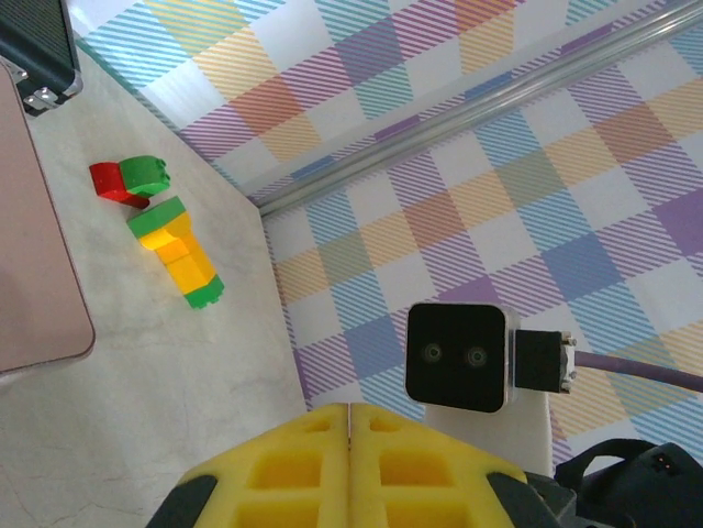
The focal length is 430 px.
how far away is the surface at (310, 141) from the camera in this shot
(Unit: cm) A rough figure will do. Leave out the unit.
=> 76
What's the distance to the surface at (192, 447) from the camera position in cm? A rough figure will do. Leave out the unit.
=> 39
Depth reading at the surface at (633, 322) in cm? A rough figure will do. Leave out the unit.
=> 63
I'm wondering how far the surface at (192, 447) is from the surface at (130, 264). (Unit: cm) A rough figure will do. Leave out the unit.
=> 18
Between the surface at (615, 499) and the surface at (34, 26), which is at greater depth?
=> surface at (34, 26)
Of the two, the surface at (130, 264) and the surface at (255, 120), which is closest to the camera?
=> surface at (130, 264)
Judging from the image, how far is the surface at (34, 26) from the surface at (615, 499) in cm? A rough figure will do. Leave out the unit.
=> 45
